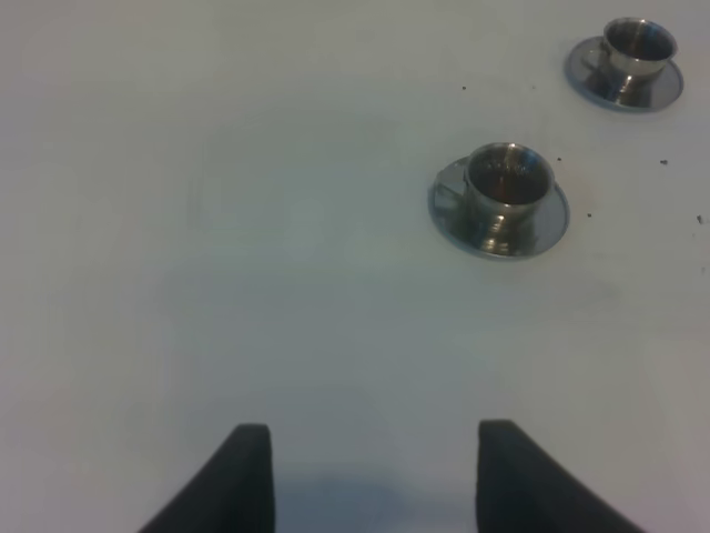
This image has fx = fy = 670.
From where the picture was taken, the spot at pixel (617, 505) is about 12.1 in away.
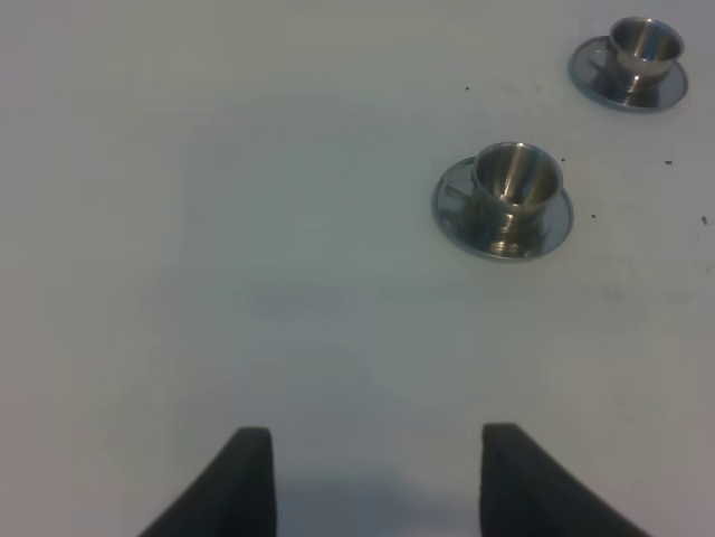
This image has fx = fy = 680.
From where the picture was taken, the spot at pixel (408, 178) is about 16.9 in away.
